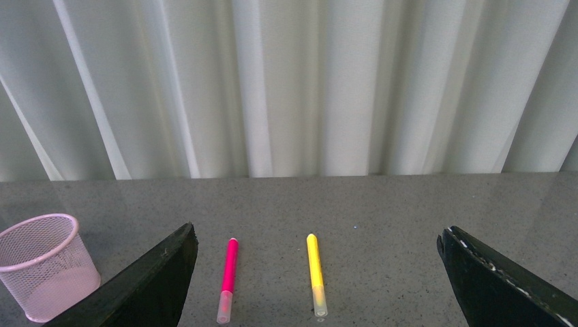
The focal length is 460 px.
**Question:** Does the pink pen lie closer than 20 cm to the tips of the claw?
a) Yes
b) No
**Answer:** b)

